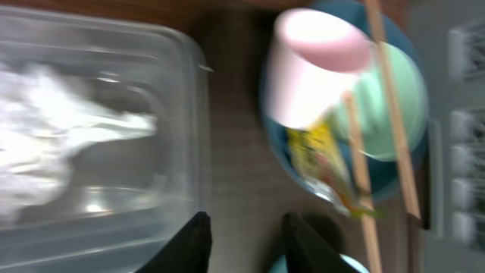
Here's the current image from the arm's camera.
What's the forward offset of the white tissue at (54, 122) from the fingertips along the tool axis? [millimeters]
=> 84 mm.
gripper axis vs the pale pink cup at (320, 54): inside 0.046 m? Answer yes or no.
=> No.
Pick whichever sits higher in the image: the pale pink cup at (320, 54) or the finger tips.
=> The pale pink cup at (320, 54).
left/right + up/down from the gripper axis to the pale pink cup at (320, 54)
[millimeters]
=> Right by 59 mm, then up by 47 mm.
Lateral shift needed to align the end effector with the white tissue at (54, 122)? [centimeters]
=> Left by 13 cm.
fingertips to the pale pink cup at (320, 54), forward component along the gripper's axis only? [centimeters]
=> 12 cm.
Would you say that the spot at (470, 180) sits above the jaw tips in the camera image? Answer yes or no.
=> Yes.
